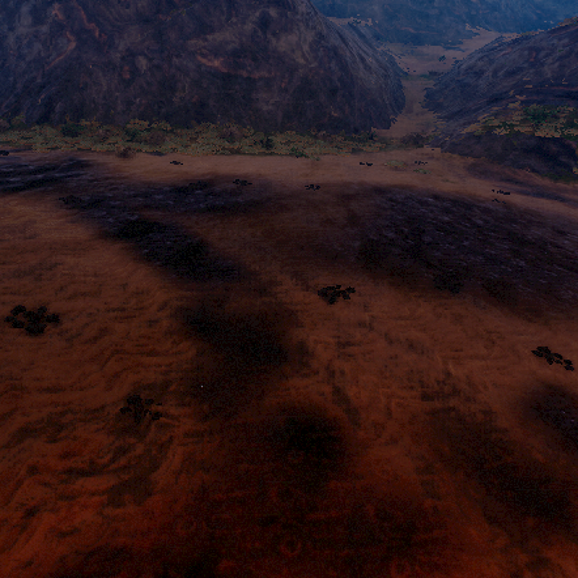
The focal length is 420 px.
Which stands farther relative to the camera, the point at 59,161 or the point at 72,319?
the point at 59,161

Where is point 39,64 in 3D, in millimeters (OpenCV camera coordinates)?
(-15086, -13543, 22457)

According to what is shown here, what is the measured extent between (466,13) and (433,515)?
201ft

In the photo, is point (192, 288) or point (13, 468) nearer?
point (13, 468)

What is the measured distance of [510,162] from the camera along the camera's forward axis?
19932 millimetres

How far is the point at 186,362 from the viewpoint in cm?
618

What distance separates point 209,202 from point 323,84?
57.2 feet

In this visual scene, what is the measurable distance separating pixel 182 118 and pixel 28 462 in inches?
840

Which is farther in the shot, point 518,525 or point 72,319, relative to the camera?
point 72,319

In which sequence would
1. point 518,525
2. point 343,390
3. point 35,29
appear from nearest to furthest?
point 518,525
point 343,390
point 35,29

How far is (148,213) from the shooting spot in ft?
36.8

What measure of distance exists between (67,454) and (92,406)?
70cm

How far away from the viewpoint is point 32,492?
4.22 metres

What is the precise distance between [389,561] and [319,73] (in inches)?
1066

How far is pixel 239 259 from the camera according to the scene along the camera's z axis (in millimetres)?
9339

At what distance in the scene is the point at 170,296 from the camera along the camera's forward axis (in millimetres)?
7685

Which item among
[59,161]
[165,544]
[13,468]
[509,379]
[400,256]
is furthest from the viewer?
[59,161]

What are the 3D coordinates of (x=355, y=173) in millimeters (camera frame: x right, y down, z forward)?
(2728, -4974, 17669)

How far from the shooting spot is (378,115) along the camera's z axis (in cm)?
2776

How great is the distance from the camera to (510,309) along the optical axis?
28.7 feet

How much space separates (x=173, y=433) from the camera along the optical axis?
5.10m

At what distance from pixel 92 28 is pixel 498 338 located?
27285 mm

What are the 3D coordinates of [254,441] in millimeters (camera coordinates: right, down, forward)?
(-444, 1766, 5182)
